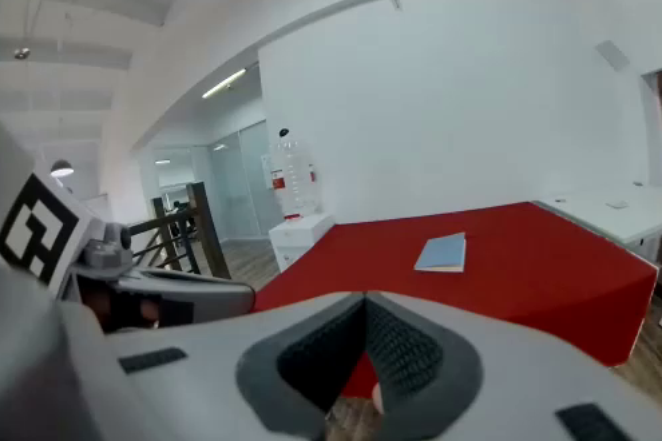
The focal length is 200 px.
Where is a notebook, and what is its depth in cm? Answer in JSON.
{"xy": [444, 250], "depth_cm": 65.3}
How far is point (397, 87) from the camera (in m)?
1.06
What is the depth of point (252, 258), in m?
3.08
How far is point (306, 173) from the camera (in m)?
1.12
